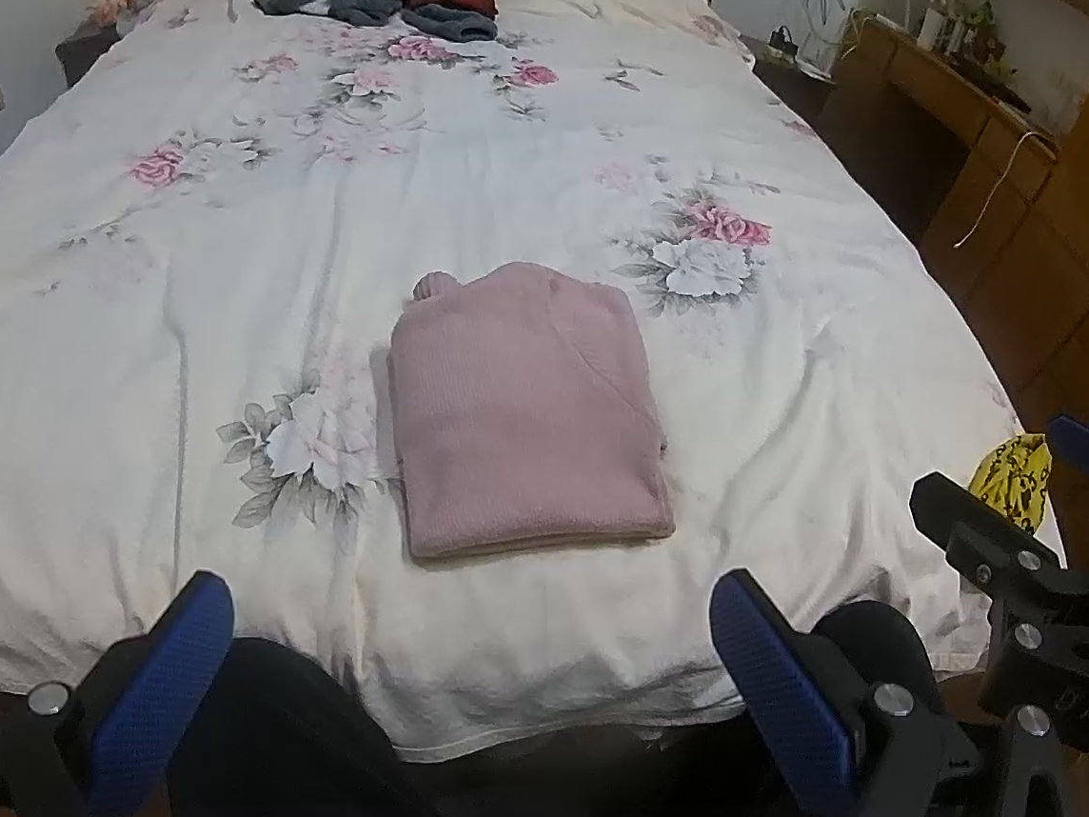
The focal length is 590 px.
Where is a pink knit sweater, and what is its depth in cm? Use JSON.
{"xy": [528, 434], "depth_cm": 51.6}
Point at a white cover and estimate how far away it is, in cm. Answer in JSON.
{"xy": [122, 379], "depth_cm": 50.4}
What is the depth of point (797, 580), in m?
0.457
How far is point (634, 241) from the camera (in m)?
0.712
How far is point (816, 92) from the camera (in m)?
1.616
